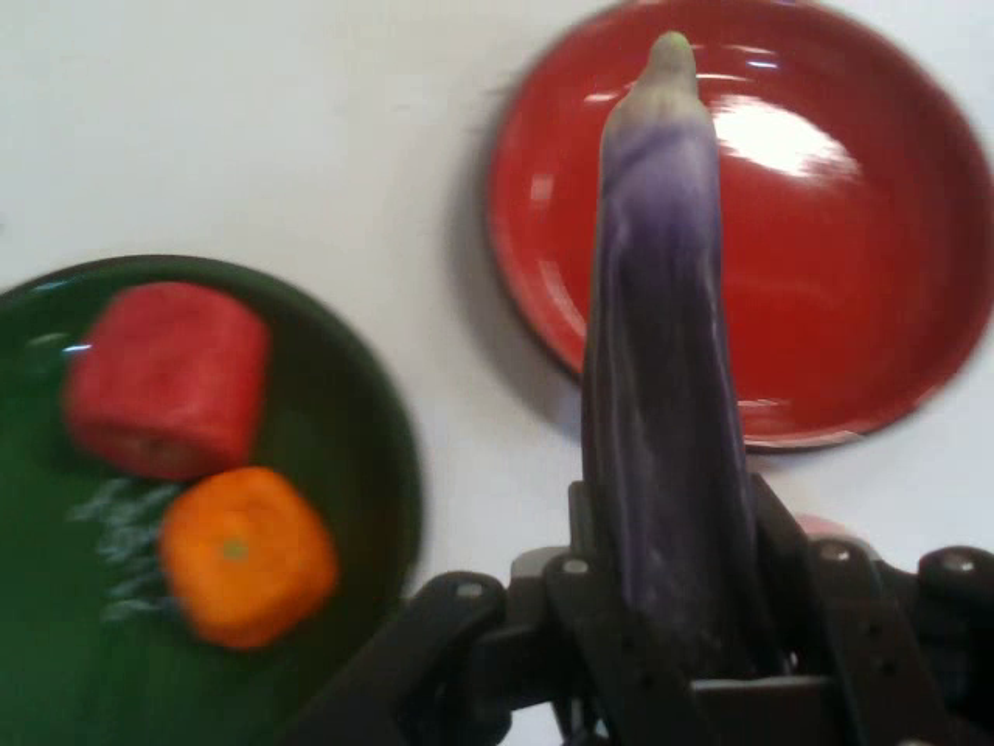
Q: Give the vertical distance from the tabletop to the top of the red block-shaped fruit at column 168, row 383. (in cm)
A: 6.3 cm
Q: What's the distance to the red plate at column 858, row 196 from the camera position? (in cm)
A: 47.1 cm
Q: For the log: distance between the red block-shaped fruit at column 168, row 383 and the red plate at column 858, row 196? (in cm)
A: 33.8 cm
